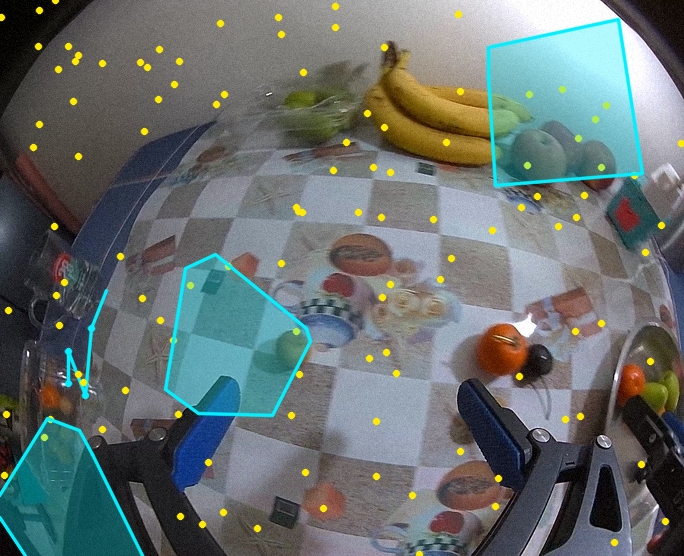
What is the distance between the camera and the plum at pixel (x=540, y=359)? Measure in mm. 147
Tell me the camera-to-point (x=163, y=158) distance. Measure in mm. 337
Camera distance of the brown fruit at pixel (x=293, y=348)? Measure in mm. 165
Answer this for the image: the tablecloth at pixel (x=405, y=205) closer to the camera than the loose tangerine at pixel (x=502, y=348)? No.
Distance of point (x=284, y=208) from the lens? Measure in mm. 237
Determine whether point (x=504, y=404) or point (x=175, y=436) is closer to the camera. point (x=175, y=436)
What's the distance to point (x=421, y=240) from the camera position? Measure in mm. 210
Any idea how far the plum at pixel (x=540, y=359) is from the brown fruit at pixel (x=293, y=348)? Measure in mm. 174
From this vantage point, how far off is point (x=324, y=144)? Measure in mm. 280
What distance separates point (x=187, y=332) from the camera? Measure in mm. 199
